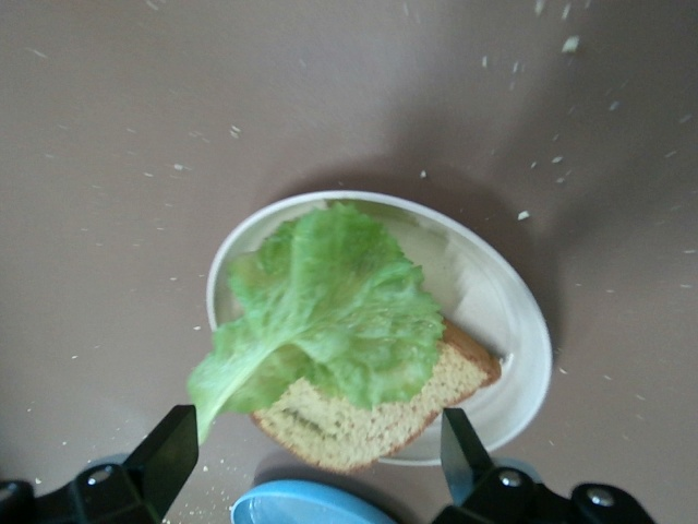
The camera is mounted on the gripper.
is the spot at pixel x=178, y=501 behind the spot at pixel x=662, y=124 depth-wise
Yes
closer to camera: the spot at pixel x=622, y=31 or the spot at pixel x=56, y=173?
The spot at pixel x=622, y=31
Which would the camera see as farther away: the spot at pixel x=410, y=126 or the spot at pixel x=584, y=378?
The spot at pixel x=584, y=378
the depth at the spot at pixel x=93, y=28?
21.2 cm
